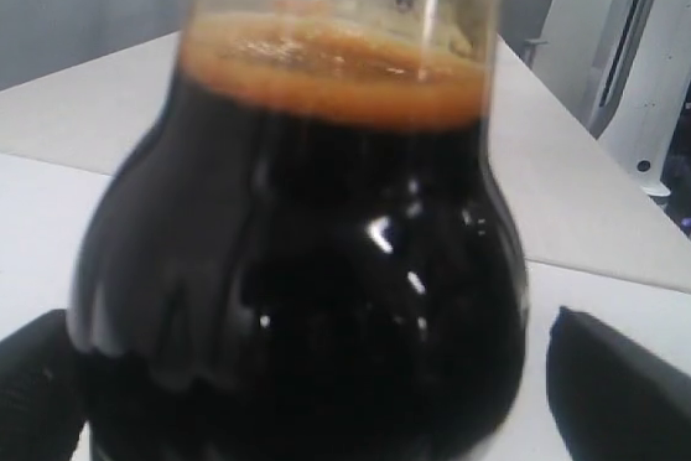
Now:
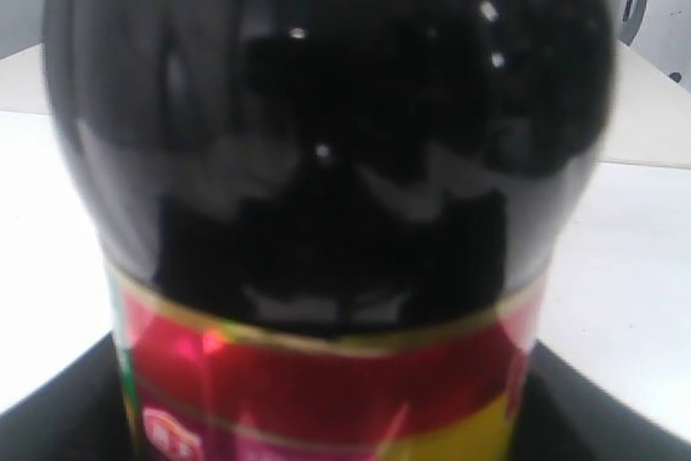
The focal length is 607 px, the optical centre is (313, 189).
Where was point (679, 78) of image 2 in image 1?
[647, 167]
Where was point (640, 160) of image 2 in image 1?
[600, 268]
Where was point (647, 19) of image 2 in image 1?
[622, 105]
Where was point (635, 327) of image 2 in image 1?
hidden
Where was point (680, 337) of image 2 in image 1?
hidden
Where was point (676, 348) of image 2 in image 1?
out of view
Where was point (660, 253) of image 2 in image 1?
hidden
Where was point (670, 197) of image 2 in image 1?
[623, 311]
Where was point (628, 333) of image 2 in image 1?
hidden
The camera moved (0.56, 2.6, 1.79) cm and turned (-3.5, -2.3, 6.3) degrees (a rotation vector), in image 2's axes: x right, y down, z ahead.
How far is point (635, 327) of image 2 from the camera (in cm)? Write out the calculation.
Same point in image 1: hidden, so can't triangulate
Depth ≈ 26.3 cm
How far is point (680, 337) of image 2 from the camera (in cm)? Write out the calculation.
Same point in image 1: hidden, so can't triangulate
Depth ≈ 25.7 cm
